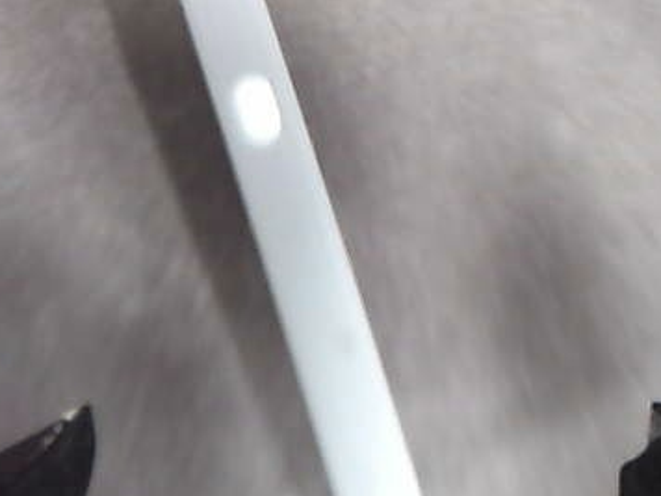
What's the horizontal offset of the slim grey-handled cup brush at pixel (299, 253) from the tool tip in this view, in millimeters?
left 16 mm
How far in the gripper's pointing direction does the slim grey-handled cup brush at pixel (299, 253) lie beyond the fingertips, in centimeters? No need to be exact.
7 cm
